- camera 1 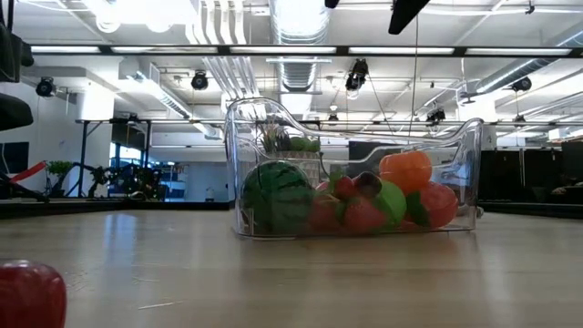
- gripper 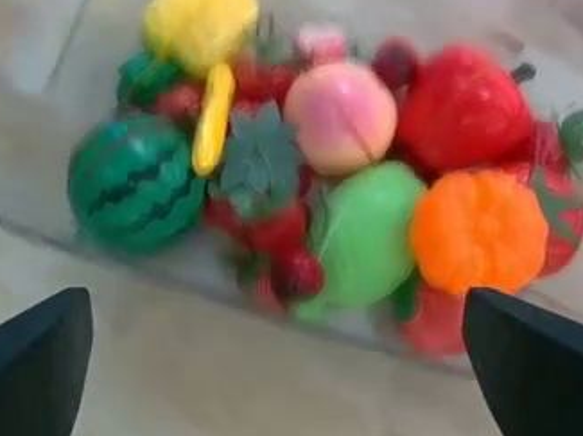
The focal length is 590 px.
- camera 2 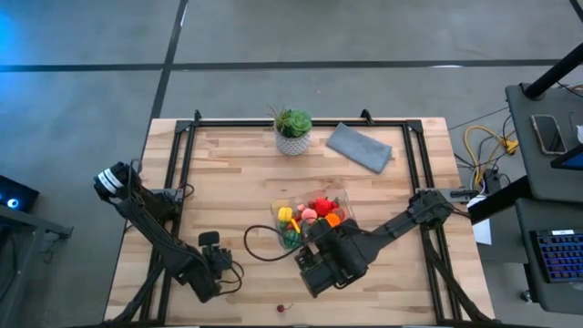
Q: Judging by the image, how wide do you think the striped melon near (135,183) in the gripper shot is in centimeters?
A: approximately 5.2 centimetres
